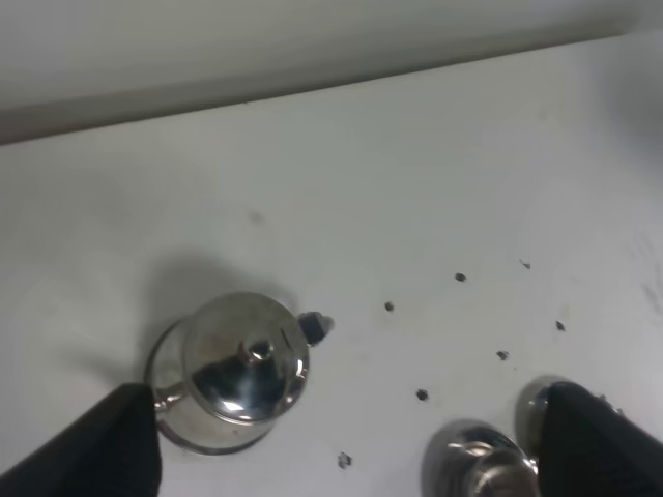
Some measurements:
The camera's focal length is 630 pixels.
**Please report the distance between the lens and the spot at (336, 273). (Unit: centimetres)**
About 50.9 cm from the camera.

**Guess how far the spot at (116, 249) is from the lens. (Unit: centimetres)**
Roughly 45.6 cm.

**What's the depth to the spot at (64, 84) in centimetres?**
I'd estimate 51.8 cm.

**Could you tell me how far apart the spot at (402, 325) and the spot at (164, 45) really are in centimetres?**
approx 30.3 cm

